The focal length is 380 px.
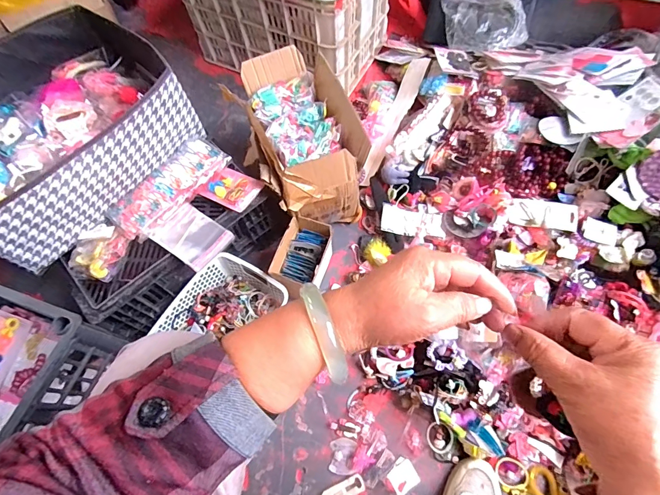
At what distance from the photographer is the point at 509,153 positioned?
85.5 centimetres

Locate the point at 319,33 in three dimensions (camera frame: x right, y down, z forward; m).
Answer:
(-0.025, -0.509, 0.897)

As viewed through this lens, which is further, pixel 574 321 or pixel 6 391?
pixel 6 391

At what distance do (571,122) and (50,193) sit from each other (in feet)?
3.308

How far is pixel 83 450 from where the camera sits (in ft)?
0.754

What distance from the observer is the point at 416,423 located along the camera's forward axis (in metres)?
0.717

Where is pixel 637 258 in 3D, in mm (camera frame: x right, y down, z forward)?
(625, 23, 768)

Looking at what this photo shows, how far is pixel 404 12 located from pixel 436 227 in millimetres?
708

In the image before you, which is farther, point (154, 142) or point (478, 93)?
point (478, 93)

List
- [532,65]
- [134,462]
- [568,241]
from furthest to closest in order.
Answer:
1. [532,65]
2. [568,241]
3. [134,462]

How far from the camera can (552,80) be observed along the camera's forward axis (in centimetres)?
87.4

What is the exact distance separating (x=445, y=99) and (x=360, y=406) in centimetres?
73.1

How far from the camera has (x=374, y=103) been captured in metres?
1.024

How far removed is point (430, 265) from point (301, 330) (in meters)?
0.098

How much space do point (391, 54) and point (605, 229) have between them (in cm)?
76.0

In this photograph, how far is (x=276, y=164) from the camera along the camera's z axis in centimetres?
68.7

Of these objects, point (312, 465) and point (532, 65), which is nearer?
point (312, 465)

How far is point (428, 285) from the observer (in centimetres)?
25.5

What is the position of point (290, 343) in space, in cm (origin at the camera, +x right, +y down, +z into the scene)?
(-2.6, 6.4, 25.1)

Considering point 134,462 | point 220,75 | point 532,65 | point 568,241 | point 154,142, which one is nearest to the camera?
point 134,462

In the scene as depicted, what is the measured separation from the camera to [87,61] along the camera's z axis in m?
0.765

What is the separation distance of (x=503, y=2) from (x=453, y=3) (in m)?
0.128

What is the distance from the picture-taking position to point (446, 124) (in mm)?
919
